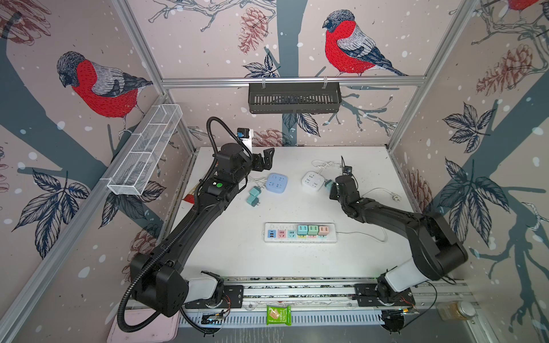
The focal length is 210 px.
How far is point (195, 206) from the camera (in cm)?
50.2
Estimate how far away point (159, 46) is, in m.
0.847
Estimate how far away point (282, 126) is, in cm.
117.7
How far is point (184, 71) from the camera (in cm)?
92.2
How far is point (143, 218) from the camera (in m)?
0.855
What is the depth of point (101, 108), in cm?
66.5
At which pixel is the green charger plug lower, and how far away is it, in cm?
(312, 229), 83.4 cm
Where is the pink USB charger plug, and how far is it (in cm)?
(323, 230), 83.3 cm
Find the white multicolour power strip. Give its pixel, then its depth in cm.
(287, 232), 87.6 cm
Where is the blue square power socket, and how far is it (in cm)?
(277, 183), 104.2 cm
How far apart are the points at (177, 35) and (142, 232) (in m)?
0.809
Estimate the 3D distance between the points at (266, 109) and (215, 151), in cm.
44.9
